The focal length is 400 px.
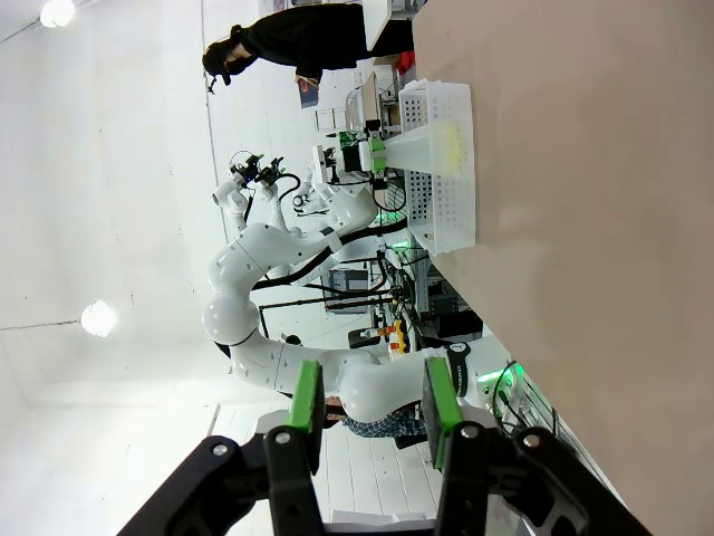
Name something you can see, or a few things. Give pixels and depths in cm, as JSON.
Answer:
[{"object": "basket", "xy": [441, 190], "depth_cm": 63.9}]

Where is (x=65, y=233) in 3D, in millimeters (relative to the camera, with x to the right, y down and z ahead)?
(-3624, -491, 4044)

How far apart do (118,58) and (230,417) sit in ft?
13.60

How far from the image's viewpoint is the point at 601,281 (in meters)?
0.33

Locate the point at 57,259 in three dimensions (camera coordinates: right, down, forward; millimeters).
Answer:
(-3800, -178, 4092)

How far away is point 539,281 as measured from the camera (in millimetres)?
458

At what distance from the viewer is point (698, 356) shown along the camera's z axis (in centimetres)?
20.9

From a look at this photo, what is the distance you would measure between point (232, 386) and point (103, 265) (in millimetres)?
2247

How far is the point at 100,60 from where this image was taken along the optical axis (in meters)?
3.56

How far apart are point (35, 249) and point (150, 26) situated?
10.113ft

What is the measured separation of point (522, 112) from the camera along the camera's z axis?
16.98 inches

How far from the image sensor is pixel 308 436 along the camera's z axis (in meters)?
0.10

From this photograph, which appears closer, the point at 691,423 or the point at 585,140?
the point at 691,423

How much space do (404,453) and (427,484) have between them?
0.36 m

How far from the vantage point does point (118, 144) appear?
3920 mm

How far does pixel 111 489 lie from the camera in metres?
2.56

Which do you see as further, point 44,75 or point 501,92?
point 44,75

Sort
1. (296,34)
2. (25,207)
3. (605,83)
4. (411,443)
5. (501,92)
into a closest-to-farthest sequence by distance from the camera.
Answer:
(605,83), (501,92), (296,34), (411,443), (25,207)
